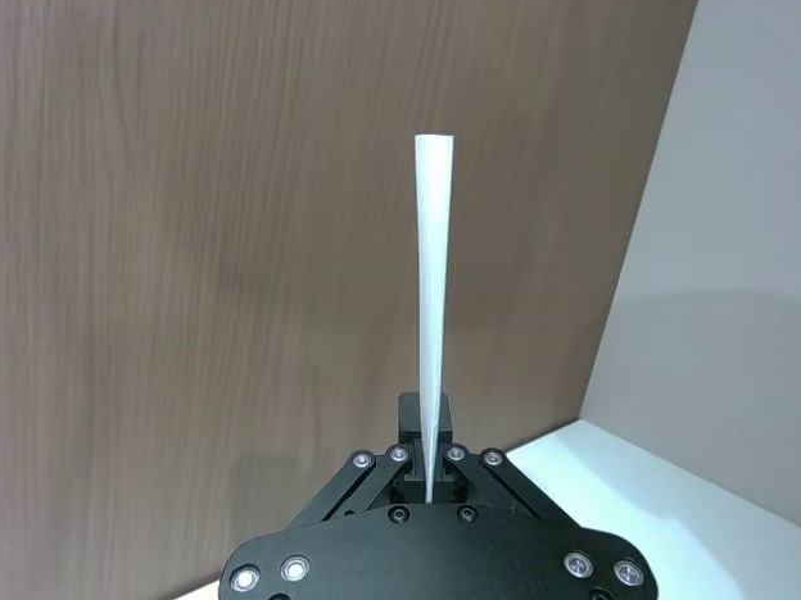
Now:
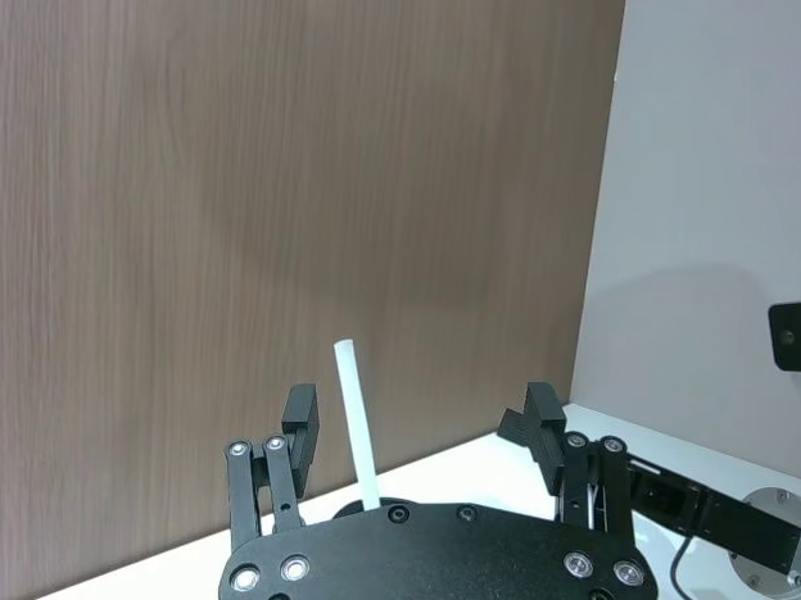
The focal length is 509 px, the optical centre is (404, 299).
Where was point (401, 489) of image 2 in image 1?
hidden
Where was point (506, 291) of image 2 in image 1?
[528, 309]
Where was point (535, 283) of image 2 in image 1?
[561, 299]
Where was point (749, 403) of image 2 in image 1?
[779, 454]
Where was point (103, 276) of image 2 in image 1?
[18, 319]
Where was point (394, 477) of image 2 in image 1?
hidden
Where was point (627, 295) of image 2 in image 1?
[658, 316]
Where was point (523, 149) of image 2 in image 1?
[569, 147]
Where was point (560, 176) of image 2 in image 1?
[605, 178]
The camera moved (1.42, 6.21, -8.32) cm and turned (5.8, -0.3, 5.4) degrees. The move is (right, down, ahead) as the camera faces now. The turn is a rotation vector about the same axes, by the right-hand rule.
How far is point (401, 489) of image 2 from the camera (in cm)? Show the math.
Match in image 1: hidden, so can't triangulate
Depth ≈ 50.6 cm
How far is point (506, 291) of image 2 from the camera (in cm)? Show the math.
Match in image 1: (528, 309)
Lens distortion: small
With the camera's turn undone = (528, 309) rotated by (-5.8, 0.3, -5.4) degrees = (534, 349)
Parallax in y = 349 - 291 = 58 px
Pixels from centre = 349 - 299 = 50 px
Depth = (focal length · move down - pixels from centre · move ahead) / parallax = (509 · 6.21 - 50 · (-8.32)) / 58 = (3160.89 - (-416)) / 58 = 3576.89 / 58 = 61.7 cm
